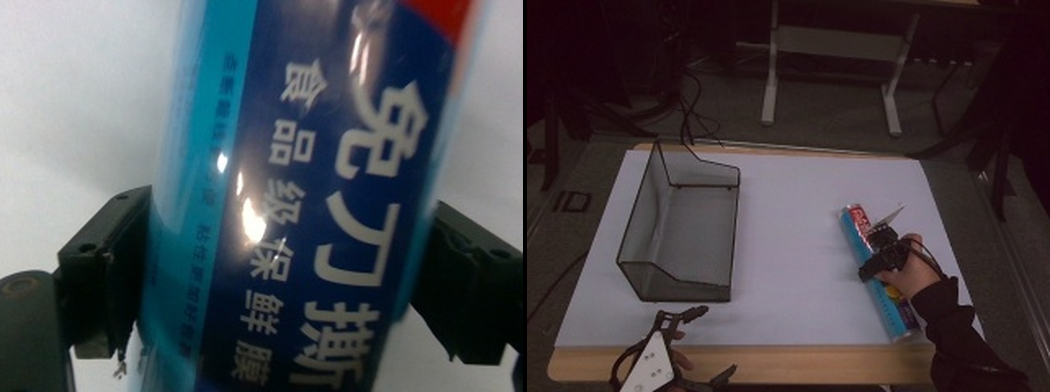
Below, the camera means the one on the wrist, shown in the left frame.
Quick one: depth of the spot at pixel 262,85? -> 48mm
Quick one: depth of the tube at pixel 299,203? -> 49mm
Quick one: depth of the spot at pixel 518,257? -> 68mm
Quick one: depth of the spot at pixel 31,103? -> 110mm
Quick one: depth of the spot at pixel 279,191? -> 49mm
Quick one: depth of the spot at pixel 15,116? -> 110mm
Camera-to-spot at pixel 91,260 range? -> 62mm
